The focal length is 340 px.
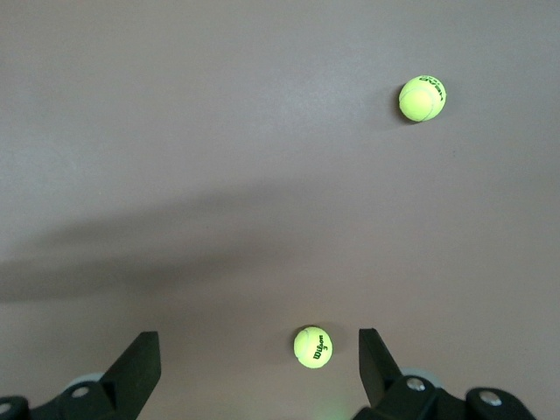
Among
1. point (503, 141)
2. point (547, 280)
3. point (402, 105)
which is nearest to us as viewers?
point (402, 105)

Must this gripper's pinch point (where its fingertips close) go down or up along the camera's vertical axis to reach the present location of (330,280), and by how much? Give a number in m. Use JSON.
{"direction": "down", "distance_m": 0.065}

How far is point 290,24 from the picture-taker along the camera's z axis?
523 mm

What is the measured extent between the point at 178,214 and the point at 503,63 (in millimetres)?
588

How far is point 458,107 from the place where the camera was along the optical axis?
0.55 m

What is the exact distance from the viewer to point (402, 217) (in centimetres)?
58.8

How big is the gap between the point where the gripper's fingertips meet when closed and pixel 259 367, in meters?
0.54

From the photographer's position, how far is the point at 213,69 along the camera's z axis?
535 millimetres

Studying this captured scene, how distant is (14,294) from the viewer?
60.8 cm

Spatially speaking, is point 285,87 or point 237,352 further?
point 237,352

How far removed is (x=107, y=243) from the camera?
23.28 inches

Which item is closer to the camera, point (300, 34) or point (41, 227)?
point (300, 34)

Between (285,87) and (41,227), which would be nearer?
(285,87)

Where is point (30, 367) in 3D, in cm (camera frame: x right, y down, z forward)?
(-47.8, 29.7, 63.7)

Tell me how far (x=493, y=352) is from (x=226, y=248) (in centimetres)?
54.4

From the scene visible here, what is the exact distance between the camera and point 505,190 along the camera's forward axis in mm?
579

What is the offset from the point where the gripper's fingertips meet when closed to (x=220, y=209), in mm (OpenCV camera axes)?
(-96, -63, 418)

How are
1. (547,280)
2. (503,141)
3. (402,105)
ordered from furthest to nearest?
(547,280), (503,141), (402,105)

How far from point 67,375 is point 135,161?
439mm

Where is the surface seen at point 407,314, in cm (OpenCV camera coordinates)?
(23.2, 19.1, 62.5)

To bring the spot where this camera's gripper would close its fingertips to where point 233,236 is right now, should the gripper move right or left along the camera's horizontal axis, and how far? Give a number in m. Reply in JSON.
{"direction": "left", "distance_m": 0.075}

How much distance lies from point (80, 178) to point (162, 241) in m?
0.17

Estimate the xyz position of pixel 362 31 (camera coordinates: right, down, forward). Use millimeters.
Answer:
(126, -281, 526)

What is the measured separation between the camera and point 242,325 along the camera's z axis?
2.055ft

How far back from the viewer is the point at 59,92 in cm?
53.9

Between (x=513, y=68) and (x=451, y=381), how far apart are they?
0.57 metres

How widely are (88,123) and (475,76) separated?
2.076 feet
